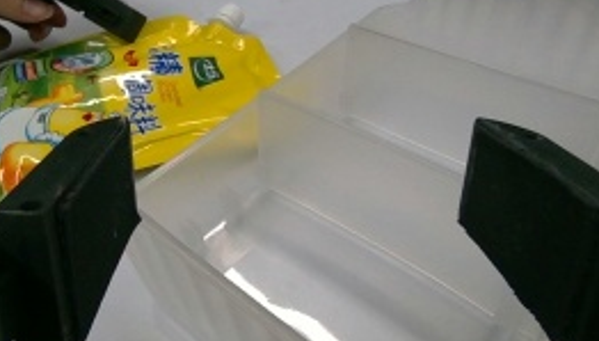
Query: Tell me how far into the scene the pouch seen at <115, 85> sits, measured from the camera. No need to be exact.
Result: 31 cm.
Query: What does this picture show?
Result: Two dark gripper fingers are over a clear plastic container with a divider, while a yellow pouch with a white cap lies behind it and a hand holding a dark object shows at the top left.
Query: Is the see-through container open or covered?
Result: Open at the top
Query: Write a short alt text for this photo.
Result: Gripper view of a clear plastic container beside a yellow pouch.
Query: What distance is there between the spot at pixel <49, 246> and the pouch seen at <115, 85>? No need to be exact.
Result: 26 cm.
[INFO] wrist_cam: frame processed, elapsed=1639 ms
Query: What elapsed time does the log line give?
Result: 1639 ms
